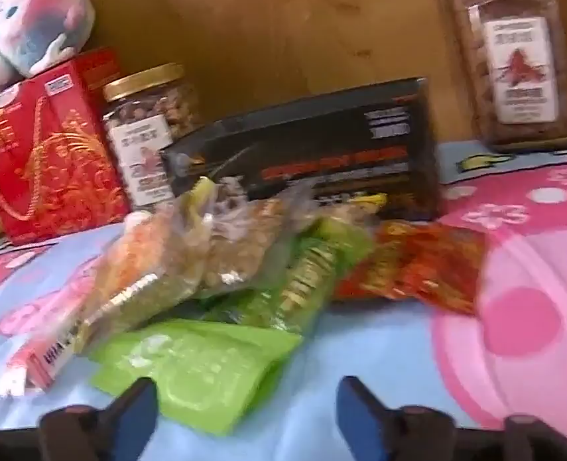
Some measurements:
Straight-line distance, the surface at (x=103, y=24) to the surface at (x=172, y=397)? Roughly is fine.
Best guess: 53 cm.
What's the camera's distance to the surface at (x=103, y=24)? Roughly is fine.
About 57 cm from the camera.
How distant is the surface at (x=68, y=457) from the surface at (x=445, y=215)? Roughly is fine.
Roughly 29 cm in a straight line.
Could you estimate how far the surface at (x=445, y=215) is from the camera? Roughly is fine.
I'd estimate 32 cm.
Checking: how far is the surface at (x=68, y=457) from my camera right now? Roughly is fine.
The camera is 7 cm from the surface at (x=68, y=457).
